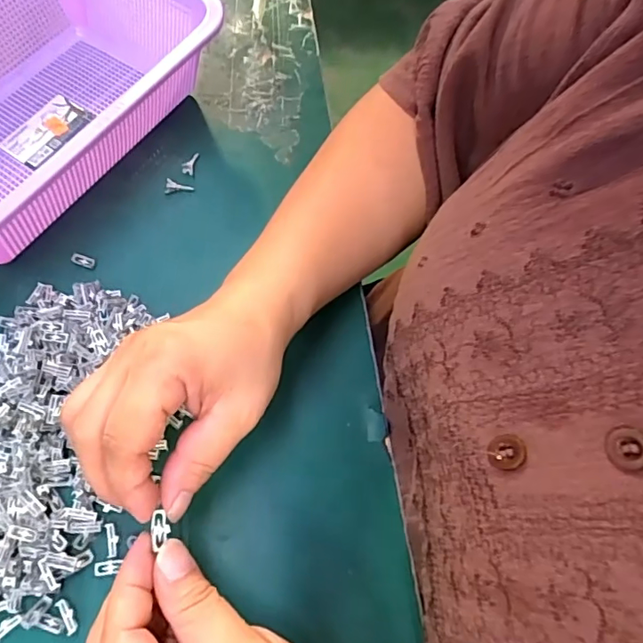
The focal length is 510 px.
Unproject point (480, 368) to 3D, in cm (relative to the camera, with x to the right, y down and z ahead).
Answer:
(5.9, 1.7, 21.5)

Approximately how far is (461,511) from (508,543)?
0.075ft

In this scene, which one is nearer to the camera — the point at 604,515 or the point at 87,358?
the point at 604,515

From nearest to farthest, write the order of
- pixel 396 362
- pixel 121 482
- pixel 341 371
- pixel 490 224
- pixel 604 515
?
1. pixel 604 515
2. pixel 121 482
3. pixel 490 224
4. pixel 396 362
5. pixel 341 371

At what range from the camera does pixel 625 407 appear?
0.18 m

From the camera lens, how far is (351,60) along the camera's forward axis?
1553 millimetres

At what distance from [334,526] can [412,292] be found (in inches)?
5.25

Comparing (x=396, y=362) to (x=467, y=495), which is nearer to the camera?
(x=467, y=495)

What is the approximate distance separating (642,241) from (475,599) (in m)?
0.14

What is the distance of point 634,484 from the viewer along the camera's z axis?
0.587 ft

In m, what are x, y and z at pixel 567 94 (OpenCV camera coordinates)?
(0.092, -0.089, 0.209)

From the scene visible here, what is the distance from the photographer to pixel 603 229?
19.4cm

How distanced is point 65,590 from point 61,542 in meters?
0.03

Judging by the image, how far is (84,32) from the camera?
15.70 inches

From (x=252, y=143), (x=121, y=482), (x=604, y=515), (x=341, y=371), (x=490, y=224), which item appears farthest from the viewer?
(x=252, y=143)

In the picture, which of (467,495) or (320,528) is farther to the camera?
(320,528)

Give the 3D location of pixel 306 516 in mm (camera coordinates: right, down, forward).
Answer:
(-12, 105, 287)

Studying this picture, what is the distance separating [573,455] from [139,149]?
33.5 centimetres

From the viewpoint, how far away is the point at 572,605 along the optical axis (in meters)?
0.18

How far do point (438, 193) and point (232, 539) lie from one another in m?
0.23

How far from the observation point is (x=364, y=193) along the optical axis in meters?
0.29

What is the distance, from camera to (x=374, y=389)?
31.9cm

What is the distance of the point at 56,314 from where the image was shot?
29.2 cm
